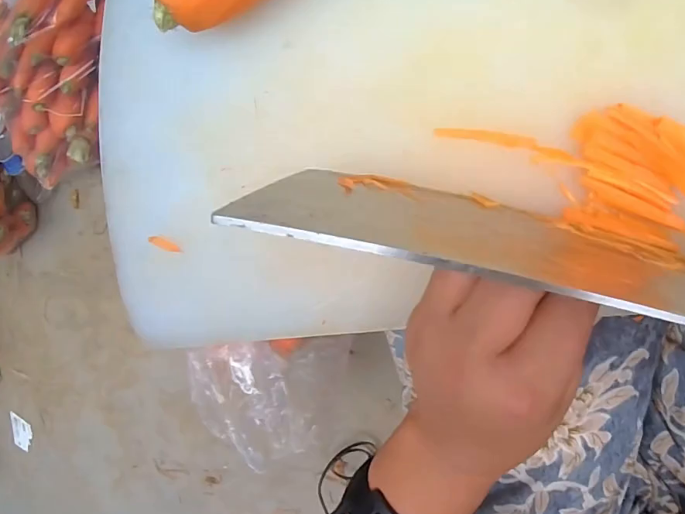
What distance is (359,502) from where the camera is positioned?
0.734 feet

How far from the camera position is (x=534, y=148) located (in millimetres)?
186

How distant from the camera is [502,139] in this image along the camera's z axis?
191 mm

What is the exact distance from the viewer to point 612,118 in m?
0.170

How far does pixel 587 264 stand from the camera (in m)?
0.150

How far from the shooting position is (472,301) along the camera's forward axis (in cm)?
16.1

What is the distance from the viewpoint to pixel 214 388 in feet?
1.635

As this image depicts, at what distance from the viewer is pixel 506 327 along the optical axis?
0.502 feet

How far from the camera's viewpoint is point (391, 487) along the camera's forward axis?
0.216m
